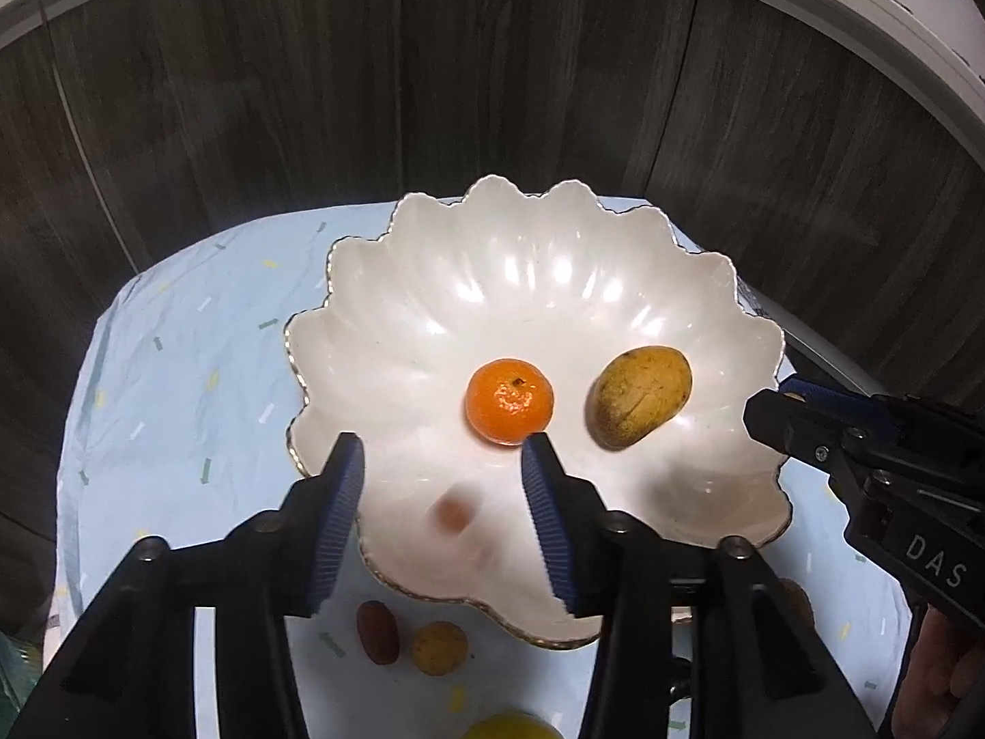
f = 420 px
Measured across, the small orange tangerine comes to 4.6cm.
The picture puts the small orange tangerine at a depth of 20.3cm.
